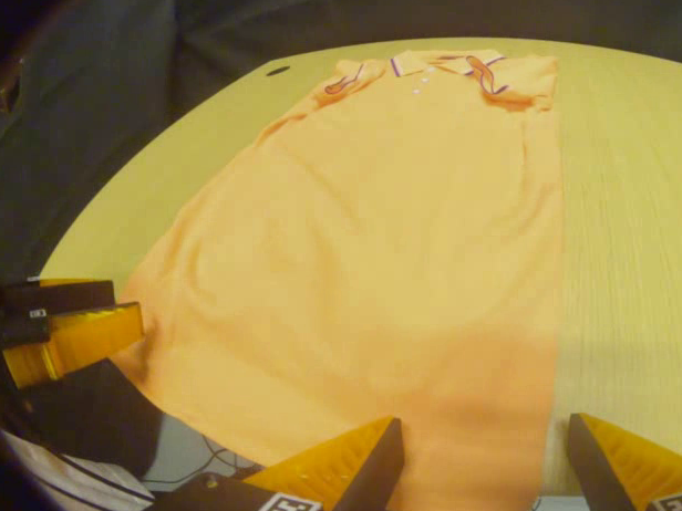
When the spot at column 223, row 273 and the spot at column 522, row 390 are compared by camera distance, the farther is the spot at column 223, row 273.
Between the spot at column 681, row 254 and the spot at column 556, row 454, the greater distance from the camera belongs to the spot at column 681, row 254.
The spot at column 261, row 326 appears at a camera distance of 19.9 cm.
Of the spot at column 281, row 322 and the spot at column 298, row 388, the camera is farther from the spot at column 281, row 322.
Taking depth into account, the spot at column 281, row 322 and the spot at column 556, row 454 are 15.8 cm apart.
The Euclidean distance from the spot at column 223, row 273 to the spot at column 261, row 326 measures 6.1 cm.
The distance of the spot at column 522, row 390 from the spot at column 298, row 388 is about 10.9 cm.
